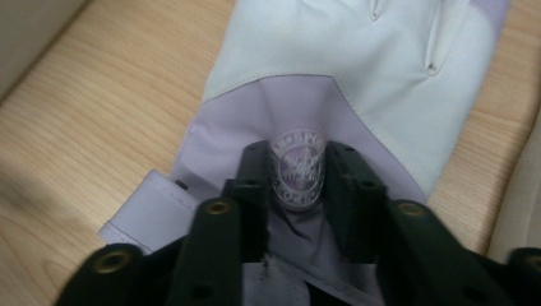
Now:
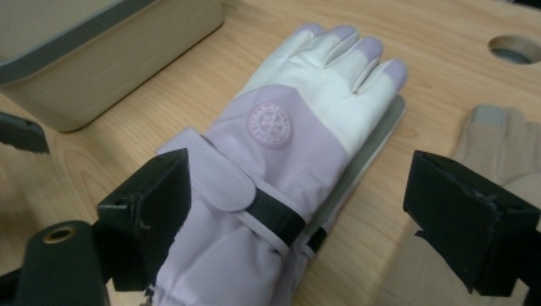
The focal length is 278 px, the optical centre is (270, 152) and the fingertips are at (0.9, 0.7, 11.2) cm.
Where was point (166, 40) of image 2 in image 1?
out of view
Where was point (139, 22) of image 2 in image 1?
out of view
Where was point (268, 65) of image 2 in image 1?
[257, 21]
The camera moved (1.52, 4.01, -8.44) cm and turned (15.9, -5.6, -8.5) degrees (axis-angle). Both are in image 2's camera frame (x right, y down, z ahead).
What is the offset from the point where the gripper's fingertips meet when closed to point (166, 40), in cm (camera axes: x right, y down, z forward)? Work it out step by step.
In image 1: out of view, so can't triangulate
Estimated depth ≈ 30.8 cm
Right of the camera ≈ -11.5 cm
Down from the camera ≈ -12.6 cm
Offset = (right, down, depth) − fingertips = (-11.5, -12.6, 30.8) − (0.9, 0.7, 11.2) = (-12.4, -13.3, 19.6) cm
Would the fingertips close on that exact spot? no
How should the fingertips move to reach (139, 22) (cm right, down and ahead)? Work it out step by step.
In image 1: out of view, so can't triangulate
Estimated depth ≈ 27.2 cm
Right of the camera ≈ -12.9 cm
Down from the camera ≈ -12.9 cm
Offset = (right, down, depth) − fingertips = (-12.9, -12.9, 27.2) − (0.9, 0.7, 11.2) = (-13.8, -13.6, 16.0) cm
Would the fingertips close on that exact spot? no
